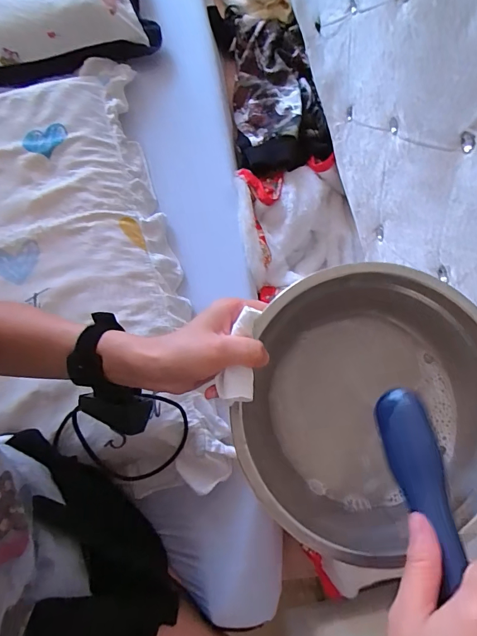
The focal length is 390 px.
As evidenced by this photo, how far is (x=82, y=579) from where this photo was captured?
40.4cm

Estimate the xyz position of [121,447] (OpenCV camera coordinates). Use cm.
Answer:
(-13.8, 15.3, 50.2)

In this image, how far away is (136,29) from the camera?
0.684 metres

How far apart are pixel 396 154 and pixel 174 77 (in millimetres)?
500

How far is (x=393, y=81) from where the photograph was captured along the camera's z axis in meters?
0.446

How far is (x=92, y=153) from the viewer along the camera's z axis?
0.613 m

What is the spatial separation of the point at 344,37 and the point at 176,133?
0.403m

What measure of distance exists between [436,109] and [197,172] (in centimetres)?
57.3

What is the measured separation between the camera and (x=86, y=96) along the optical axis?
0.641 meters

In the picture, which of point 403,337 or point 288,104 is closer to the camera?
point 403,337

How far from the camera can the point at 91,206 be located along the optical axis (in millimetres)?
585

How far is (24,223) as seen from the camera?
0.579 metres

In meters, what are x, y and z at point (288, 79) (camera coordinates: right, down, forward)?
(0.099, -0.471, 0.724)

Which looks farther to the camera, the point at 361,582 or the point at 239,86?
the point at 239,86

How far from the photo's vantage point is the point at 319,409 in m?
0.369

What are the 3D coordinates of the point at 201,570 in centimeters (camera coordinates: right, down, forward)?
(-4.3, 31.7, 53.0)

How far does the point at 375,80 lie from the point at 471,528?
1.680 ft

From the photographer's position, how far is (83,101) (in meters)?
0.632

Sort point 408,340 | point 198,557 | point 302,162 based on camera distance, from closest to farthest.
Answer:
point 408,340 < point 198,557 < point 302,162

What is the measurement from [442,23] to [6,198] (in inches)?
23.97

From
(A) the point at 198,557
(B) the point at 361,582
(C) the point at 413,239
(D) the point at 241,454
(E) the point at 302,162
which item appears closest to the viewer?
(D) the point at 241,454

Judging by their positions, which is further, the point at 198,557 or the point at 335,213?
the point at 335,213

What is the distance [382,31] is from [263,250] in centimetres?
33.1
